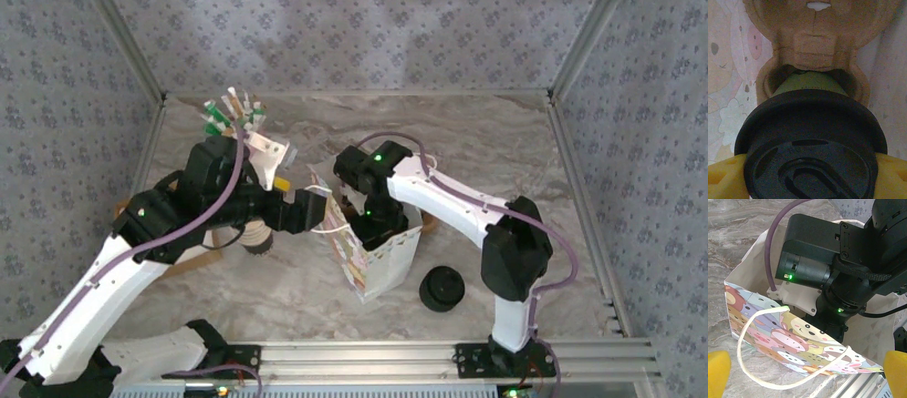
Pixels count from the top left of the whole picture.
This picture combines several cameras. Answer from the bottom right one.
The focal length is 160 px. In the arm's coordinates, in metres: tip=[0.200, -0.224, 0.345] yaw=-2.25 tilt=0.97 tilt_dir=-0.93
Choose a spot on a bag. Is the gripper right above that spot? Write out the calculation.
Bag: pixel (794, 340)
Going straight down, the gripper lands at: (757, 376)
Gap right in the image ≈ 0.028 m
Gap up in the image ≈ 0.040 m
Image right, in the arm's axes = (cos(yaw), sin(yaw)) = (cos(-2.25), sin(-2.25)) = (-0.628, -0.778)
Image up, in the arm's axes = (-sin(yaw), cos(yaw)) = (0.778, -0.628)
Move = gap right × image right + gap up × image up = 0.028 × (-0.628, -0.778) + 0.040 × (0.778, -0.628) = (0.014, -0.047) m
Goal = tip + move = (0.200, -0.224) + (0.014, -0.047) = (0.214, -0.271) m
Distance to move = √(0.014² + (-0.047)²) = 0.049 m
Lined up (within 0.02 m)? 0.049 ≥ 0.02, so no
